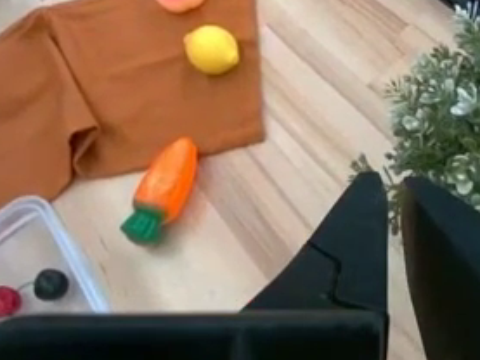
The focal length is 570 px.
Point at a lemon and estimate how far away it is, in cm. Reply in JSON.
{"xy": [210, 40], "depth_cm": 50.5}
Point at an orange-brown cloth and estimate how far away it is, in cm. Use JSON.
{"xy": [82, 90], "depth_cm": 54.1}
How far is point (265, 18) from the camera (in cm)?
55.7
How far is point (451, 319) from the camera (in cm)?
7.4
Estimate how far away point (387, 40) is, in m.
0.52
